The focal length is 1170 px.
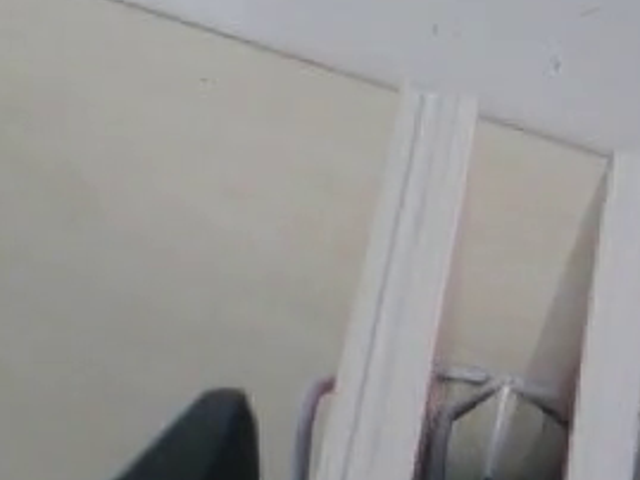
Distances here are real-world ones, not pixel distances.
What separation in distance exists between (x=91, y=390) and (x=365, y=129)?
151mm

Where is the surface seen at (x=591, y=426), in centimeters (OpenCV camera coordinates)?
(4.6, 3.2, 20.0)

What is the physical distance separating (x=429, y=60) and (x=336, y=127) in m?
0.05

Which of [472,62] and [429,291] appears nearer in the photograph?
[429,291]

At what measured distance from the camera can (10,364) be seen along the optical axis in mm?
454

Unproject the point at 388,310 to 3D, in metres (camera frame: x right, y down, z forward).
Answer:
(0.012, 0.013, 0.213)

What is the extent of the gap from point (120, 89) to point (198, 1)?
51 mm

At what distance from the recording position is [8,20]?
1.780 ft

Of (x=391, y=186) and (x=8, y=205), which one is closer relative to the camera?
(x=391, y=186)

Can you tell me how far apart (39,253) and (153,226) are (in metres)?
0.04

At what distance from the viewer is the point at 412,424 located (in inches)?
8.01

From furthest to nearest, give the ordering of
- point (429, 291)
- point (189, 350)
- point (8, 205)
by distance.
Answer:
point (8, 205) > point (189, 350) > point (429, 291)

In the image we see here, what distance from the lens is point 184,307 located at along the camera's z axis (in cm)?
46.0

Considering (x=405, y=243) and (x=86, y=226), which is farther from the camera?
(x=86, y=226)

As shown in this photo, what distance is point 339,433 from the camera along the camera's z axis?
0.20 metres

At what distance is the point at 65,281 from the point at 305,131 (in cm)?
11.2

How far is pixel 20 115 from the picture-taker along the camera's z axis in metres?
0.51

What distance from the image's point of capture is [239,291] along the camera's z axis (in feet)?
1.51

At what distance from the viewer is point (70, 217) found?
48.5cm

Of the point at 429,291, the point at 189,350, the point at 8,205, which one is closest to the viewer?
the point at 429,291

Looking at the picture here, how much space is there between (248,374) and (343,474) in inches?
9.66

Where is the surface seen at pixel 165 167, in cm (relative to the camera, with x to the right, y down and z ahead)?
(-6.3, -3.0, 49.4)

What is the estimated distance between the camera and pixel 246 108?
50.7 cm
